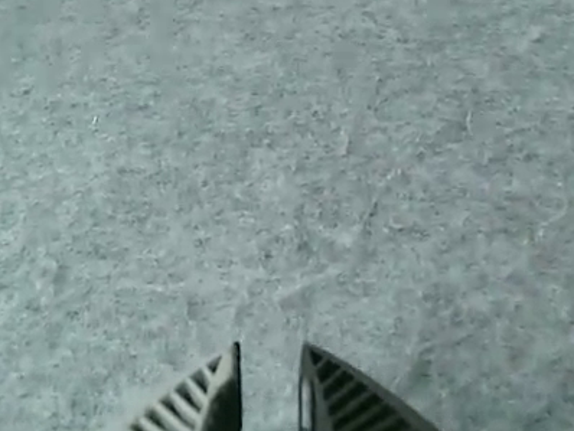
> Tell me if the point at (289, 304) is nearer to the camera than 40 centimeters. Yes or no?
Yes
> I want the one farther from the camera, the point at (120, 264) or the point at (41, 28).
The point at (41, 28)
> What's the range from the camera to the point at (469, 418)? Roughly is fine.
22 centimeters
> The point at (335, 381) — depth? Roughly is fine.
12 centimeters
> Range to the point at (150, 39)? Roughly is fine.
37 centimeters
> Based on this photo, what's the distance between the point at (134, 95) and the point at (41, 28)? Roughly is fine.
10 centimeters
> What distance separates the point at (134, 95) from the camera? Roughly is fine.
34 centimeters
